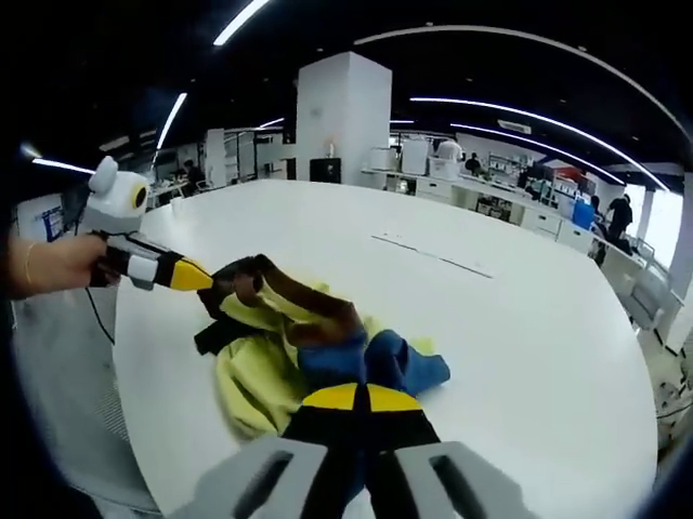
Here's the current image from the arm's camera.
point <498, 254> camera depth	0.5 meters
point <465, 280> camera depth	0.4 meters
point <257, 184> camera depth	1.4 meters
